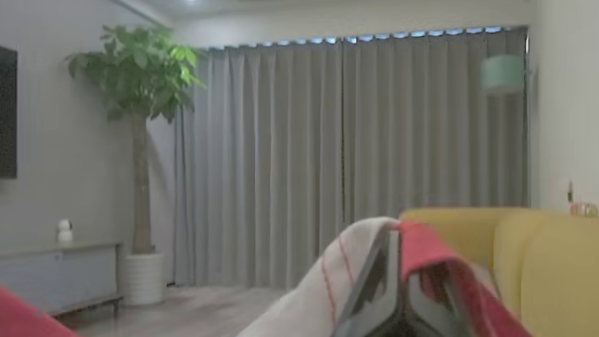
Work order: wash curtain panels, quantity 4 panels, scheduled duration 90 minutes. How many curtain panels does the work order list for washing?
4 panels
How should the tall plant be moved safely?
Keep it upright, supporting the pot's base.
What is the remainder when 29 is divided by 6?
Five
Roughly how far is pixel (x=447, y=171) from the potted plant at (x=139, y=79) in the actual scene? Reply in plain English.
Measured point to point, pixel (x=447, y=171) and the potted plant at (x=139, y=79) are 235 cm apart.
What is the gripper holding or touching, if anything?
The gripper is touching a red and white cloth.
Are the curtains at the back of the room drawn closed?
Yes, the curtains are drawn closed.
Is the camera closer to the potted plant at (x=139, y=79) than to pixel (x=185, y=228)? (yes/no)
yes
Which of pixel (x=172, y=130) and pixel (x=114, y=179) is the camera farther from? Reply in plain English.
Between pixel (x=114, y=179) and pixel (x=172, y=130), the one that lies farther from the camera is pixel (x=172, y=130).
